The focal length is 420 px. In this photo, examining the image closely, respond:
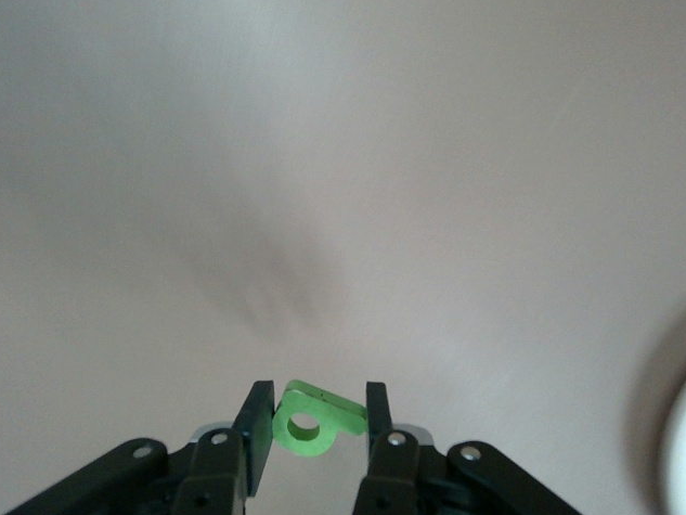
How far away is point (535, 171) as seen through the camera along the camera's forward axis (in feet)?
0.762

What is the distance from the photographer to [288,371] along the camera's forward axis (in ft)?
0.766

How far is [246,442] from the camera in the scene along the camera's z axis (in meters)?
0.123

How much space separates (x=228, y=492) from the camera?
0.286ft

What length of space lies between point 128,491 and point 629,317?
259 mm

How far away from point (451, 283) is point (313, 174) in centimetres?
9.7

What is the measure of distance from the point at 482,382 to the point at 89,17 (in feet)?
0.947

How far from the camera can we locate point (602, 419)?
243 millimetres

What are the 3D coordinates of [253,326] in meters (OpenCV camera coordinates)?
(-0.050, 0.038, 0.231)

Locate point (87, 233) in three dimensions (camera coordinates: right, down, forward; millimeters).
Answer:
(-137, -13, 224)

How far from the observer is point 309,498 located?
23.8 centimetres

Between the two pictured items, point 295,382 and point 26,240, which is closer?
point 295,382

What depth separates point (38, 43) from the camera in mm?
218

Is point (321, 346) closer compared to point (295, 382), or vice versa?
point (295, 382)

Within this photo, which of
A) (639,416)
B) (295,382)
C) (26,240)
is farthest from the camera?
(639,416)

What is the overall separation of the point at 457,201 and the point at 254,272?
0.389ft

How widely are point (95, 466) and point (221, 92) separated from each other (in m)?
0.184

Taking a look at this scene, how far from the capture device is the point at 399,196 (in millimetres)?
230

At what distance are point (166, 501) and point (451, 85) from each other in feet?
0.732

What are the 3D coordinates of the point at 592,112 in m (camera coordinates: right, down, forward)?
(0.138, -0.081, 0.231)

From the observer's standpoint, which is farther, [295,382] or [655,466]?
[655,466]

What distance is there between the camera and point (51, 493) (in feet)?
0.306

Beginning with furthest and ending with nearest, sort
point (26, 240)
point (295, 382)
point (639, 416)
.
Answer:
point (639, 416), point (26, 240), point (295, 382)
